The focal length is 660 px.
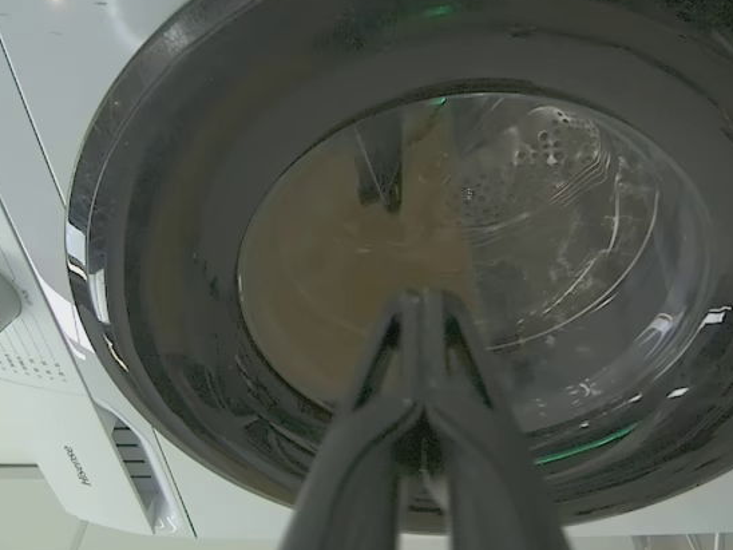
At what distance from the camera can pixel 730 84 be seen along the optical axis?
301mm

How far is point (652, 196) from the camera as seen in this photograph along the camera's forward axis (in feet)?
1.28

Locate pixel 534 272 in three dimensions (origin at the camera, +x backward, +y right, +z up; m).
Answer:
(-0.479, 0.123, 0.002)

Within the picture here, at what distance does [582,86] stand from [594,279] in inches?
7.85

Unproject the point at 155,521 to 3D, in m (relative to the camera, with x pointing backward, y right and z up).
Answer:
(-0.614, -0.192, -0.225)

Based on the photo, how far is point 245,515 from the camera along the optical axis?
0.59 meters

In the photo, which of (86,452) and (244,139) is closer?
(244,139)

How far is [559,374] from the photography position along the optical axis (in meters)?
0.52

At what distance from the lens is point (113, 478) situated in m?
0.58

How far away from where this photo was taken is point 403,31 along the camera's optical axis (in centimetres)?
29.7

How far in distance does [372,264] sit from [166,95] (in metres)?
0.19

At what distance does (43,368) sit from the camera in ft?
1.72

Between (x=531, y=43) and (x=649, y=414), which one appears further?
(x=649, y=414)

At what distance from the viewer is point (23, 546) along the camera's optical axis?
1671mm

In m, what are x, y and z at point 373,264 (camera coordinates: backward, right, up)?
(-0.471, 0.005, 0.008)

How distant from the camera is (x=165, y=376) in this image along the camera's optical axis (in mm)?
451

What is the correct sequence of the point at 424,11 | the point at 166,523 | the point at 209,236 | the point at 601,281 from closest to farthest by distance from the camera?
the point at 424,11, the point at 209,236, the point at 601,281, the point at 166,523

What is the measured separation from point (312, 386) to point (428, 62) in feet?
0.90

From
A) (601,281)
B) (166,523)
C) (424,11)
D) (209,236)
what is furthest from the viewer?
(166,523)

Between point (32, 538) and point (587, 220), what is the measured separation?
1728mm

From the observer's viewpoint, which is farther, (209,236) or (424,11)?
(209,236)

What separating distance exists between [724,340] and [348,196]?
0.27m
